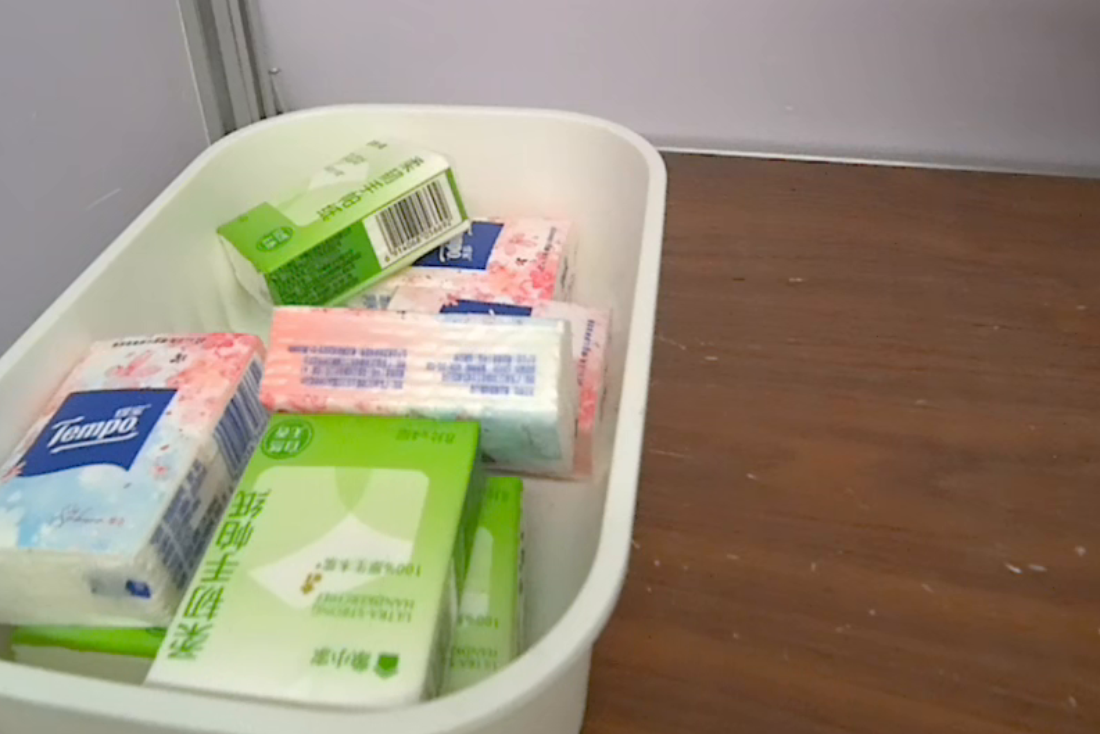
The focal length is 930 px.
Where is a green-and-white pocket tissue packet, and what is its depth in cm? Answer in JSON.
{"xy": [316, 612], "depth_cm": 18.6}
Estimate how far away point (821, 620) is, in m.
0.246
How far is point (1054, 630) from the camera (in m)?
0.240
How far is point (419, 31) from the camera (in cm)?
51.6
